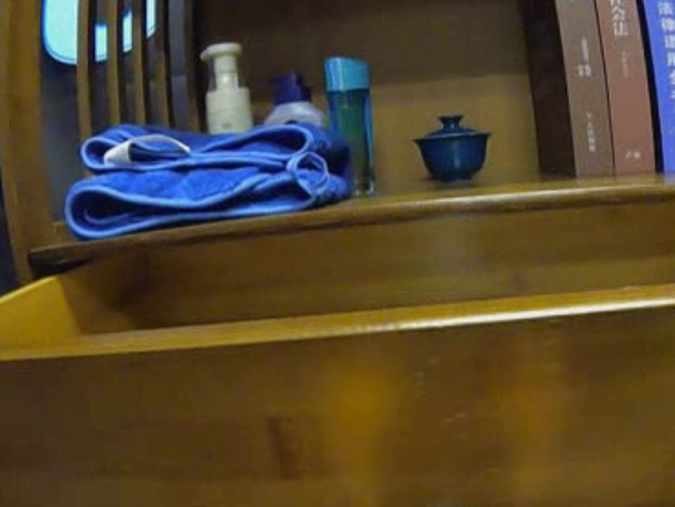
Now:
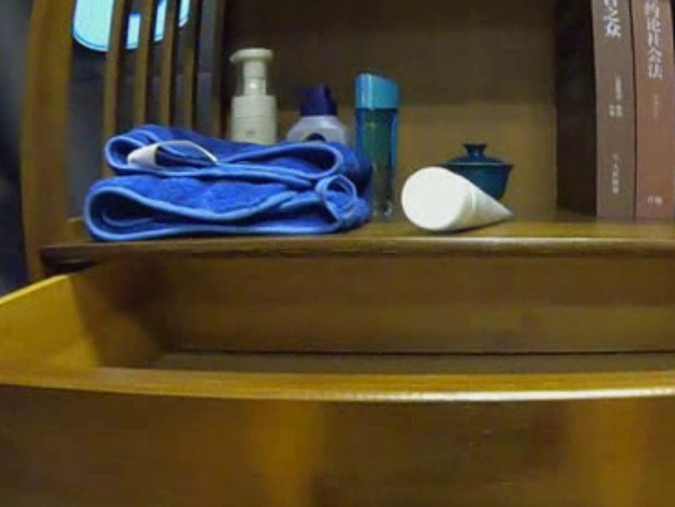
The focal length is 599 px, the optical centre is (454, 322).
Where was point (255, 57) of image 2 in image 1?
[224, 52]
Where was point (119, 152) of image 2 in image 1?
[95, 153]
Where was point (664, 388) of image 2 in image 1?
[621, 308]
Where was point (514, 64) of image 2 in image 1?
[482, 38]
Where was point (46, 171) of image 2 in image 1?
[27, 179]
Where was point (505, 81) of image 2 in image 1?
[474, 55]
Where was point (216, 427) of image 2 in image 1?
[184, 382]
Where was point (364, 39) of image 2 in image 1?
[331, 27]
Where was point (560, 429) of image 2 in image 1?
[518, 353]
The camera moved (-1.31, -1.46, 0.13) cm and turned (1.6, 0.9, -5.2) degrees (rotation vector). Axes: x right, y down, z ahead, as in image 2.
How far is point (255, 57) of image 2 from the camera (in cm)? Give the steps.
In image 1: (224, 52)
Lens distortion: too large to triangulate
Depth ≈ 49.0 cm
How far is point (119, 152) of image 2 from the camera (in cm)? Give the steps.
In image 1: (95, 153)
Lens distortion: too large to triangulate
Depth ≈ 34.1 cm
